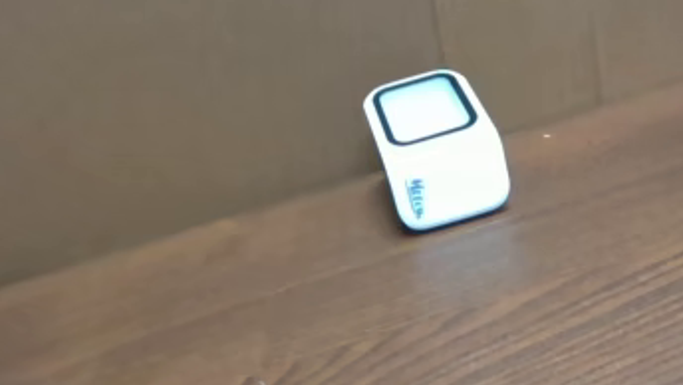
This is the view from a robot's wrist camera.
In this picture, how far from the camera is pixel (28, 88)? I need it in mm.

587 mm.

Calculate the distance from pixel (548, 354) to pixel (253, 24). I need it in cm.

38.6 cm.

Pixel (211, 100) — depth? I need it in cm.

60.6 cm.

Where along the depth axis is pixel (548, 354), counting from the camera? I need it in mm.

342 mm.

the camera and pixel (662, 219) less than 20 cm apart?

No.

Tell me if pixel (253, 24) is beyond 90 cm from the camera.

No.

